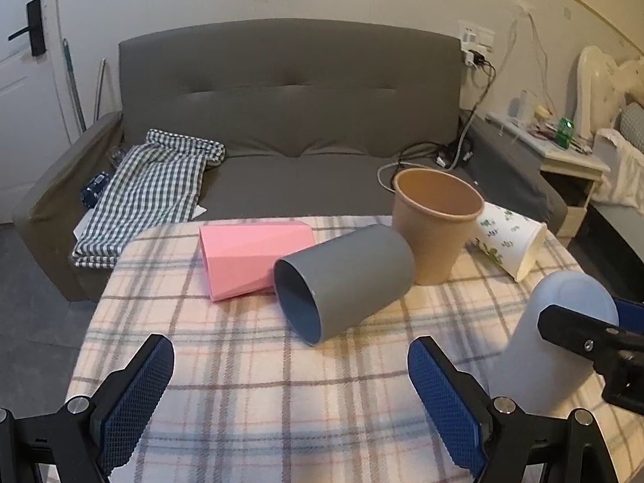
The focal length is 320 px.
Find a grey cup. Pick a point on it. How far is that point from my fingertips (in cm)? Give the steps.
Where the fingertips would meet: pixel (289, 334), depth ≈ 13.1 cm
Grey cup: pixel (329, 286), depth ≈ 21.3 cm
Ahead = object depth - fingertip depth = 21.3 - 13.1 = 8.2 cm
Right of the fingertips ≈ 2.7 cm
Down from the fingertips ≈ -1.1 cm
Distance = √(ahead² + right² + down²) = √(8.2² + 2.7² + (-1.1)²) = 8.7 cm
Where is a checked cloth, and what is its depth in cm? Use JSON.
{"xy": [155, 185], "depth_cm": 77.0}
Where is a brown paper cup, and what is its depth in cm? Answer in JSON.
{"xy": [436, 213], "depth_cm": 24.0}
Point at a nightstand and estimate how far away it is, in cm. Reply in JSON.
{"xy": [557, 168], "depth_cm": 80.7}
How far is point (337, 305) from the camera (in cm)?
21.5
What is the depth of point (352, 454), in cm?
17.9
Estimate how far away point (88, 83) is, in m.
0.928
